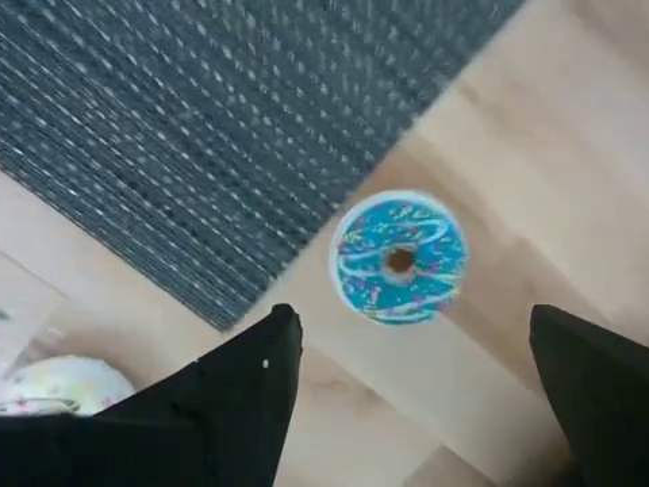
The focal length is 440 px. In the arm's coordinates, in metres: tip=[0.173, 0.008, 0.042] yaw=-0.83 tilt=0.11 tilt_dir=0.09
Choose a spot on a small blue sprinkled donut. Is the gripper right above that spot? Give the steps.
Small blue sprinkled donut: pixel (396, 260)
Spot straight below the gripper: (398, 261)
Gap right in the picture ≈ -0.001 m
Gap up in the picture ≈ 0.000 m
Picture right, in the arm's axes = (cos(yaw), sin(yaw)) = (cos(-0.83), sin(-0.83)) = (0.675, -0.738)
Picture up, in the arm's axes = (-sin(yaw), cos(yaw)) = (0.738, 0.675)
Move = gap right × picture right + gap up × picture up = -0.001 × (0.675, -0.738) + 0.000 × (0.738, 0.675) = (-0.001, 0.001) m
New position = tip + move = (0.173, 0.008) + (-0.001, 0.001) = (0.172, 0.009) m
Distance to move = √((-0.001)² + 0.001²) = 0.001 m
Lined up (within 0.02 m)? 0.001 < 0.02, so yes
